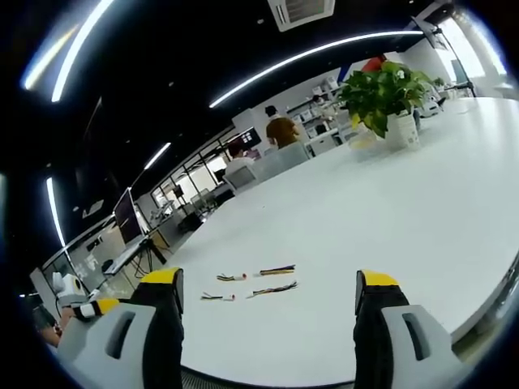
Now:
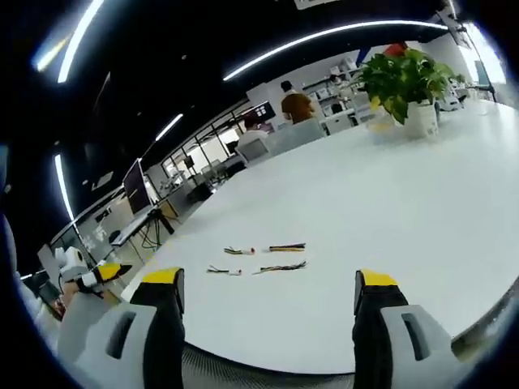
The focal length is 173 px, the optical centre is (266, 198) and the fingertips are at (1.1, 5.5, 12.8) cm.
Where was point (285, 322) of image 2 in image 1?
[281, 341]
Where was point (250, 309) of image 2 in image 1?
[246, 331]
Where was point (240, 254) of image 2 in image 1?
[232, 280]
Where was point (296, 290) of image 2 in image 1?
[289, 310]
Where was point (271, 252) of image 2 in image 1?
[262, 276]
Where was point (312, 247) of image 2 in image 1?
[302, 268]
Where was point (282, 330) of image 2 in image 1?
[278, 348]
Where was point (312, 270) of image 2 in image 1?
[304, 289]
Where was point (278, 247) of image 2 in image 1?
[269, 271]
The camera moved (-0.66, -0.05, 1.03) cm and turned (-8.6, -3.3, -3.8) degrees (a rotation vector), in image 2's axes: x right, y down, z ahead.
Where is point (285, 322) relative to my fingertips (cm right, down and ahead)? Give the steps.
Same point in image 1: (281, 341)
Lens distortion: too large to triangulate
Depth by eye ≈ 16.3 cm
Right of the camera ≈ 2.3 cm
Down from the camera ≈ 14.7 cm
Offset = (right, down, depth) - fingertips = (2.3, 14.7, 16.3) - (1.1, 5.5, 12.8) = (1.2, 9.2, 3.5) cm
Between the fingers? no
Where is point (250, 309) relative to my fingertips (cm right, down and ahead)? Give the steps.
Same point in image 1: (246, 331)
Lens distortion: too large to triangulate
Depth by eye ≈ 20.3 cm
Right of the camera ≈ -2.1 cm
Down from the camera ≈ 15.5 cm
Offset = (right, down, depth) - fingertips = (-2.1, 15.5, 20.3) - (1.1, 5.5, 12.8) = (-3.2, 10.0, 7.5) cm
Between the fingers? no
